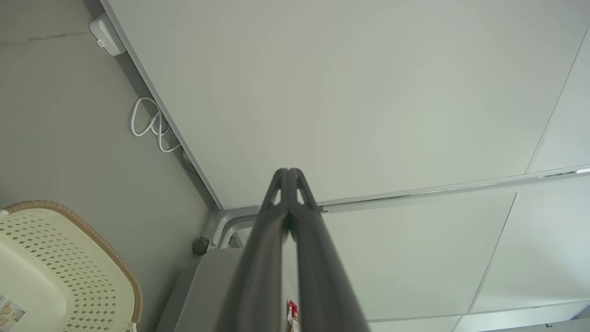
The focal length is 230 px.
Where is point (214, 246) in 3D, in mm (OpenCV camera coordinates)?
(-314, 334, 859)

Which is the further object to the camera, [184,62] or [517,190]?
[517,190]

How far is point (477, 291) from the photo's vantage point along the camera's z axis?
1.250 m

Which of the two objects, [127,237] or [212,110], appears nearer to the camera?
[127,237]

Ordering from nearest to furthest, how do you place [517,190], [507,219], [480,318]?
[517,190] → [507,219] → [480,318]

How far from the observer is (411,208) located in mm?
896

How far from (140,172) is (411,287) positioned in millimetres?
1434

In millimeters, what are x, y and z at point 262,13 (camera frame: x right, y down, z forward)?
(-82, -354, 538)

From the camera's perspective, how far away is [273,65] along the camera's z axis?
0.608 m

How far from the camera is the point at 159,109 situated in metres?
0.748

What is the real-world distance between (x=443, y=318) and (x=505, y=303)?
38.6 cm

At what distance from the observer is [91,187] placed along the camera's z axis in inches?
19.76

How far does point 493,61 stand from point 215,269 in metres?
0.954

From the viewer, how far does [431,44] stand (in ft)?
1.855

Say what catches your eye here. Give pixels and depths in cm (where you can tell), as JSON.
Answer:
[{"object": "grey seat", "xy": [203, 290], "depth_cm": 58.9}, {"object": "basket", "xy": [69, 258], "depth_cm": 37.1}, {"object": "white cable", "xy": [148, 124]}, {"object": "big pale wall panel", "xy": [345, 92], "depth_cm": 64.6}, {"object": "small white box", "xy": [107, 34], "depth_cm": 56.8}, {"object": "grey floor", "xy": [69, 138], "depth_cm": 46.9}]

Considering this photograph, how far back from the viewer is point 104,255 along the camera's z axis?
0.371m

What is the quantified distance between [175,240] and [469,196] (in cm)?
107.4

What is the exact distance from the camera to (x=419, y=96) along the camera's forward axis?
64.4 cm
